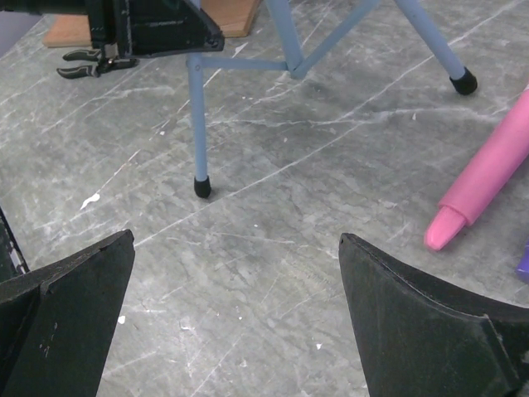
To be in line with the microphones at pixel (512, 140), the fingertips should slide 0.230m to the right.
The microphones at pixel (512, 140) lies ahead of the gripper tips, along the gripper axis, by 0.150m.
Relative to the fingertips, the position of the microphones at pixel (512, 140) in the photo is higher.
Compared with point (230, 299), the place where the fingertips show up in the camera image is higher.
